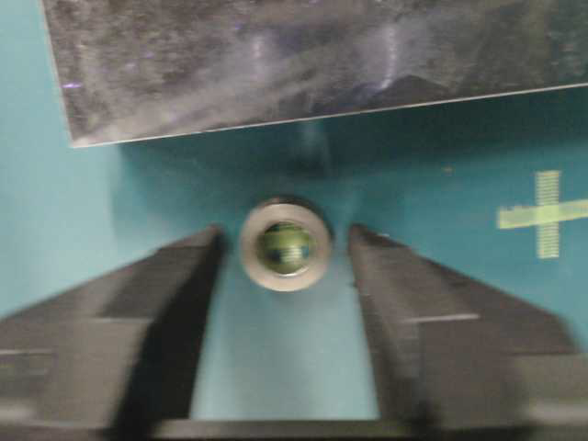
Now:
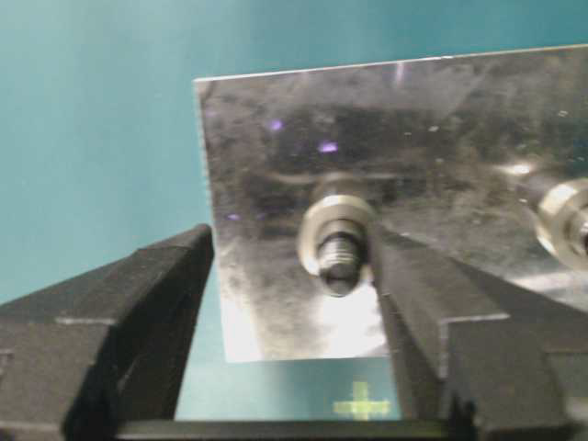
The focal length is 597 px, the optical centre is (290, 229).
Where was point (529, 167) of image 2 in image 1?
out of view
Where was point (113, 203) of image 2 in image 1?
out of view
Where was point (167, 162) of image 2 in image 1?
out of view
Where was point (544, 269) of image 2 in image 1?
out of view
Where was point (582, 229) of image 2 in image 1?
out of view
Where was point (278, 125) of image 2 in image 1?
out of view
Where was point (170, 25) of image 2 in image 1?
out of view
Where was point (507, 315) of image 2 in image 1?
on the gripper
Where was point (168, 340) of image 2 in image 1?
on the gripper
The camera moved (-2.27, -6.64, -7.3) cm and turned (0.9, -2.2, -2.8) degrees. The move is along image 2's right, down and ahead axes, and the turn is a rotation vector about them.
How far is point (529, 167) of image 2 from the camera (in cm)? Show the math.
Match in image 1: out of view, so can't triangulate
Depth by eye ≈ 18.5 cm
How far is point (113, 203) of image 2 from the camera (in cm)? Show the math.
Match in image 1: out of view, so can't triangulate
Depth by eye ≈ 22.8 cm
